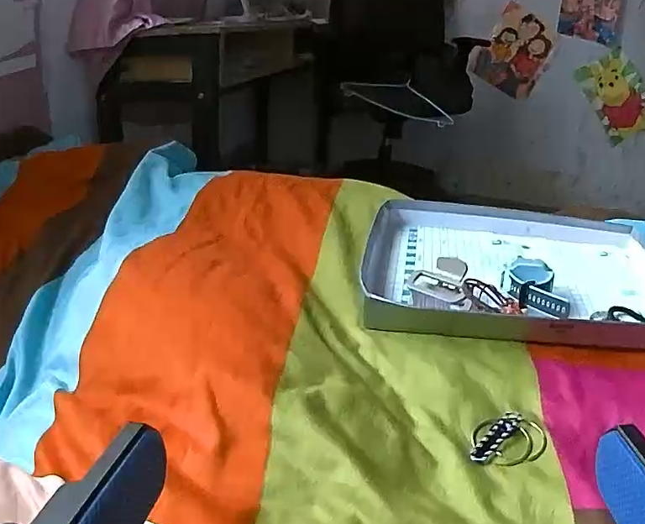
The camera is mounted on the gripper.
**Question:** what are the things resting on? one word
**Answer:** Bedspread

**Question:** Check: the point at pixel (506, 440) nearer than 81 cm to camera? Answer yes or no.
**Answer:** yes

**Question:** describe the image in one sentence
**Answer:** A gripper's two jaws are open over a colourful striped bedspread with a shallow box of small items and some rings on it, and a desk, an office chair and wall pictures are in the background.

**Question:** At what distance from the camera does the shallow grey tray at pixel (390, 318) appear, in centimetres?
**Answer:** Its depth is about 46.2 cm.

**Question:** The spot at pixel (535, 269) closer than 60 cm to the lens? Answer yes or no.
**Answer:** yes

**Question:** Tell me which of the striped bedspread at pixel (189, 335) and the point at pixel (531, 280) sits nearer to the lens.
**Answer:** Looks like the striped bedspread.

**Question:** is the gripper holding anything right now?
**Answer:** No, nothing, jaws are open

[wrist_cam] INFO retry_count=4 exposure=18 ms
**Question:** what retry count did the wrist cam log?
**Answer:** The logged retry count is 4.

